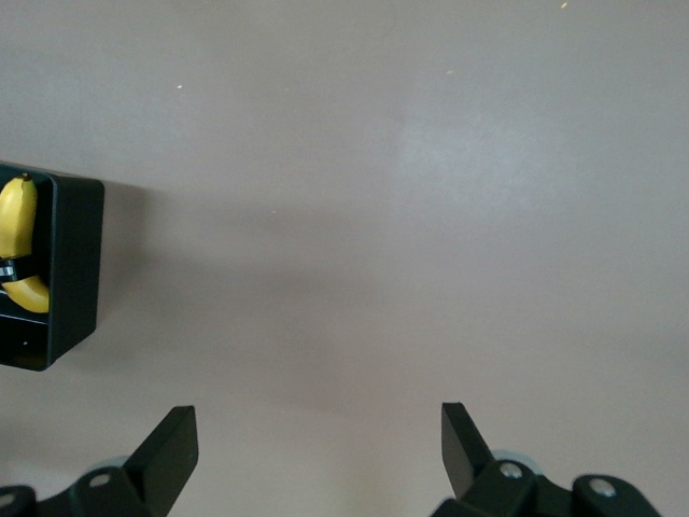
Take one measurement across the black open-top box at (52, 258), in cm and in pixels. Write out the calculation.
Real span ≈ 23.3 cm
Opposite edges: (52, 172), (52, 363)
Span in pixels = 363 - 172 = 191 px
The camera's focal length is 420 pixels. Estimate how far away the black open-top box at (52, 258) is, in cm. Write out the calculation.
Depth = focal length * real span / span in pixels = 420 * 23.3 / 191 = 51.2 cm
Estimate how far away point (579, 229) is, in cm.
53.1
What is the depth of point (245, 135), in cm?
53.6
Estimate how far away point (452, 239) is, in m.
0.54
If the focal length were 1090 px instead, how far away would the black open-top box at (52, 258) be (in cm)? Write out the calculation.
Depth = focal length * real span / span in pixels = 1090 * 23.3 / 191 = 133.0 cm
